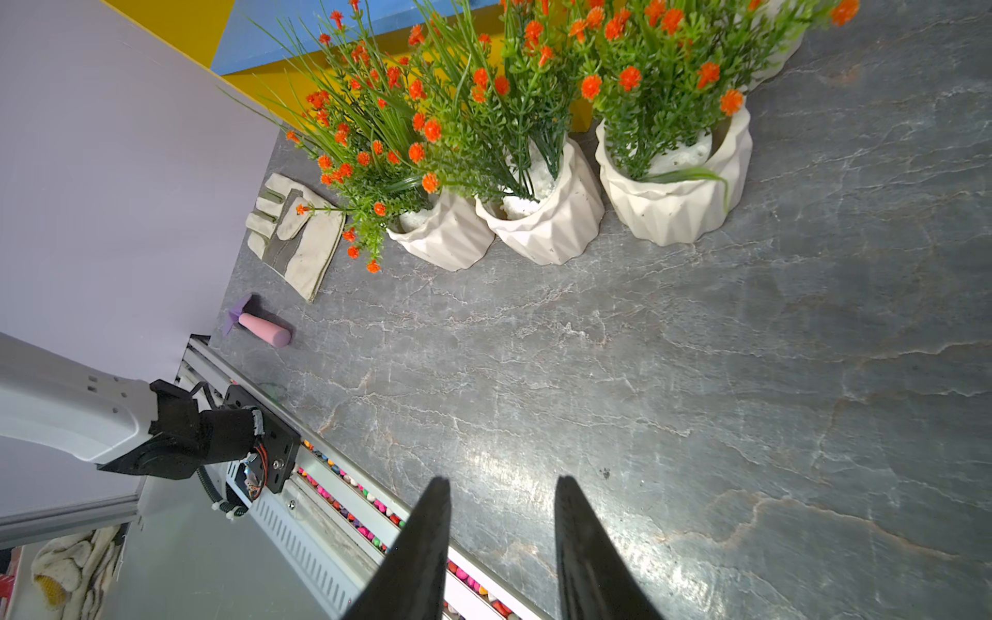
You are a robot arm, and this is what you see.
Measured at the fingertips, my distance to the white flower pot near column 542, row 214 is 7.1 inches.
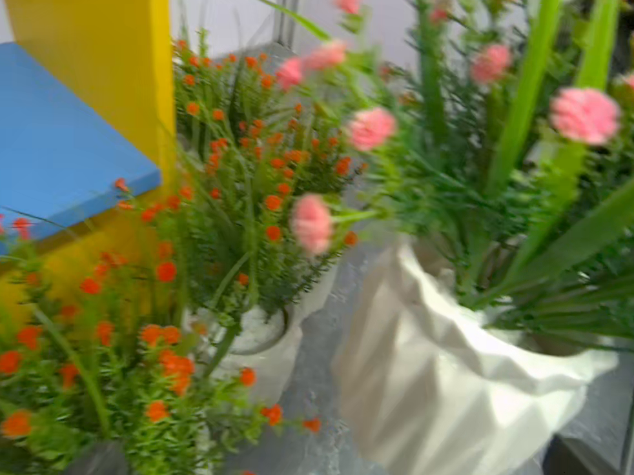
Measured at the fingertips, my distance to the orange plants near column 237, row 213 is 7.3 inches.
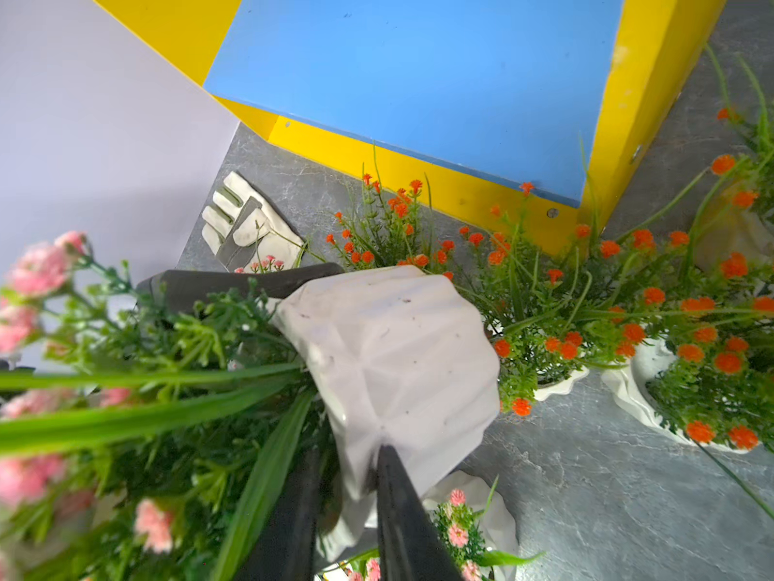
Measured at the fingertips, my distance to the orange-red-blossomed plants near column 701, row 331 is 7.1 inches.
